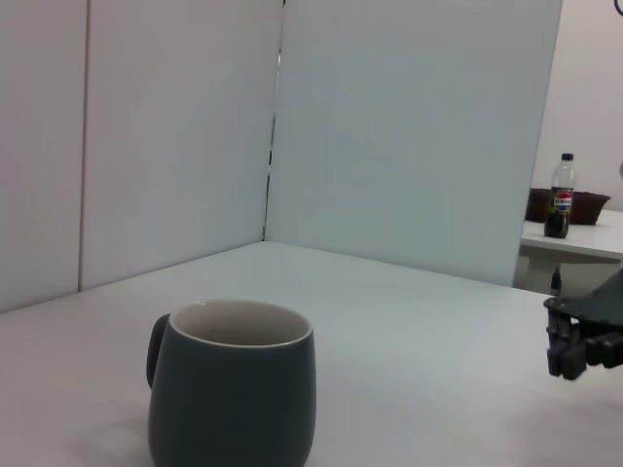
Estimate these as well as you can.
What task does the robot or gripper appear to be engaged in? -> Possibly approaching a mug
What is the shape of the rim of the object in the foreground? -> The rim is round, appearing as an oval from this angle.
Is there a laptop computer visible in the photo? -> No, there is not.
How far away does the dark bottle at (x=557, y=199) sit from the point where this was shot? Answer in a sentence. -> Looking through the camera, the dark bottle at (x=557, y=199) is about 166.6 centimeters away.
